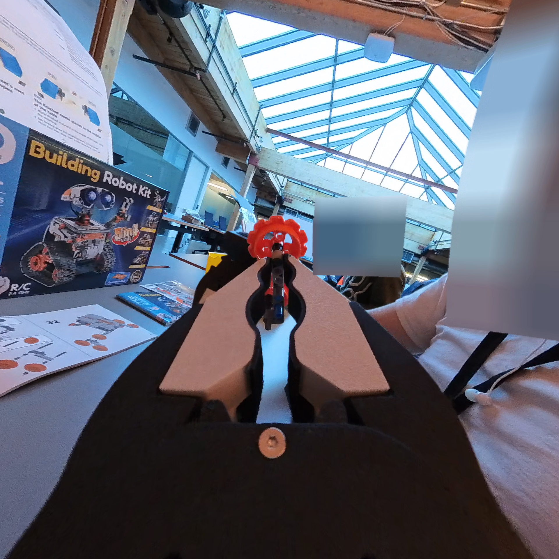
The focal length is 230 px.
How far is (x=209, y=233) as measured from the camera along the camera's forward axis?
4.373m

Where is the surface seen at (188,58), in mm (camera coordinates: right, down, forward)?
(-1521, -3705, 3934)

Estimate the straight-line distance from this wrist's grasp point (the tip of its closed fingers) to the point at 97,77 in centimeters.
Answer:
64.2

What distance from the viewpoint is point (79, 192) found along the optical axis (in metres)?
0.350

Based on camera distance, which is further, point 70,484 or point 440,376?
point 440,376

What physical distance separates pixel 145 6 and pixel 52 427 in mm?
4725

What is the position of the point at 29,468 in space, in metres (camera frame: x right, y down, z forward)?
(-0.169, 0.128, 0.159)

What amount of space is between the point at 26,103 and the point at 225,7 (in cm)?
306.6

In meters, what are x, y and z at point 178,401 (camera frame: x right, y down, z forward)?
(-0.027, 0.032, 0.062)

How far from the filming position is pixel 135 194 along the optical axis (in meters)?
0.442

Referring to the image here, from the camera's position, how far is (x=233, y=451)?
0.161 feet

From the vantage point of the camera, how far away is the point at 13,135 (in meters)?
0.265

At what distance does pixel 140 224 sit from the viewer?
18.93 inches

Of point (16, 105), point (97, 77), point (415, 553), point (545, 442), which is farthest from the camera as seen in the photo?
point (97, 77)

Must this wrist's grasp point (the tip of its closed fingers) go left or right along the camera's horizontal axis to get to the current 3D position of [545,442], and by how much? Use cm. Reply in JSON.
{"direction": "right", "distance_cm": 22.4}

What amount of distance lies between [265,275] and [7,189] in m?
0.366

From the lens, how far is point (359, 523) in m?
0.040

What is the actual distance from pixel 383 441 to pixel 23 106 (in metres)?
0.604

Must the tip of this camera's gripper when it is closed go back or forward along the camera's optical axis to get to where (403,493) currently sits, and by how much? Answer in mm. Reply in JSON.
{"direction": "back", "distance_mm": 110}

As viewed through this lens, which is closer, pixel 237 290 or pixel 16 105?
pixel 237 290

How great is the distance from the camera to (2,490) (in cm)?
14.4

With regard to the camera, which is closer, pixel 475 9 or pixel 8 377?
pixel 8 377

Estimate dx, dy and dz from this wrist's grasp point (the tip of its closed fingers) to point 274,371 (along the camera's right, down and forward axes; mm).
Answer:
(-8, 171, 244)

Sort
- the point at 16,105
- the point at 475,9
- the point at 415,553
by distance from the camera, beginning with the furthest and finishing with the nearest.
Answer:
the point at 475,9 → the point at 16,105 → the point at 415,553

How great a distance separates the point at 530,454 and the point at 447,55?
2.973 metres

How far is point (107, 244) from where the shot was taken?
1.404 feet

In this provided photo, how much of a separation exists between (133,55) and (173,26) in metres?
0.943
